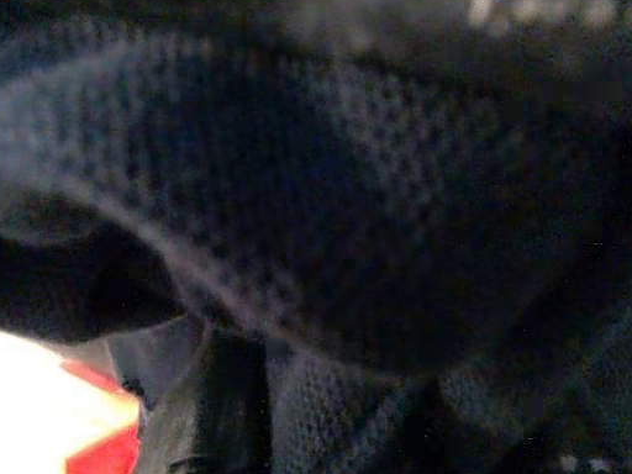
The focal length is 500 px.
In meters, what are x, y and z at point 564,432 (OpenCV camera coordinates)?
(0.029, 0.023, 0.061)

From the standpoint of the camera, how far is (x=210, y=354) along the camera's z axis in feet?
0.213

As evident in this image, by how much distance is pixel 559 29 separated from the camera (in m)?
0.053

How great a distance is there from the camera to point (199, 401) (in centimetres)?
6.0

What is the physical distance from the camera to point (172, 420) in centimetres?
6.1

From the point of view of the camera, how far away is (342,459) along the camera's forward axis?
53 mm

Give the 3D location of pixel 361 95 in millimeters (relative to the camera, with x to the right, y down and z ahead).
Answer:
(5, -14, 51)

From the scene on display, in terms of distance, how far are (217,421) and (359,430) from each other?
0.017 metres

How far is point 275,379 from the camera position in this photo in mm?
61

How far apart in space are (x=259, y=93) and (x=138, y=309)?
1.30 inches

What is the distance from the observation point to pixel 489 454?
5.7 cm

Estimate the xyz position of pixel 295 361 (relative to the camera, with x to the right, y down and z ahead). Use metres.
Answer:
(-0.002, 0.014, 0.058)

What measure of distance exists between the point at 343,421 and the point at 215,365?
1.9 cm

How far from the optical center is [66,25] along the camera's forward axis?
0.052 metres

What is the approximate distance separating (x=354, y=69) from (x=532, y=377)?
0.037 metres

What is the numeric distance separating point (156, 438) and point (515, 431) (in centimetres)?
4.2

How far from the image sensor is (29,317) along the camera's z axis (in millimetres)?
55

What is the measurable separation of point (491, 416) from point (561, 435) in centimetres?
1.2
